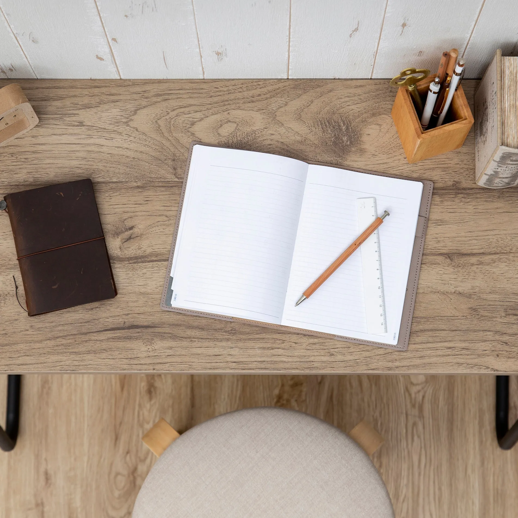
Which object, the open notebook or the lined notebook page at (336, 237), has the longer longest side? open notebook
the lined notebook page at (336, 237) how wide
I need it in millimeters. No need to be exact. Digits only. 127
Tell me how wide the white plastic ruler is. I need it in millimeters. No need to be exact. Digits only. 21
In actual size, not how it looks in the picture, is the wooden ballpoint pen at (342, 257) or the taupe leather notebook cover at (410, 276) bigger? taupe leather notebook cover
